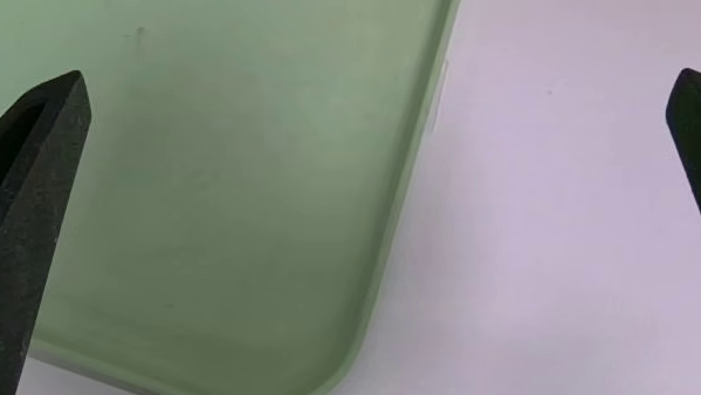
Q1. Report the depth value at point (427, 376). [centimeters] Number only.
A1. 24.9

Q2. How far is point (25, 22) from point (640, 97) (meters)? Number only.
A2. 0.230

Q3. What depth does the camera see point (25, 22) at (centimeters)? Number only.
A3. 27.4

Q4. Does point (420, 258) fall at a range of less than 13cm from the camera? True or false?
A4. false

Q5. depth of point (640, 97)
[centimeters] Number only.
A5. 28.2

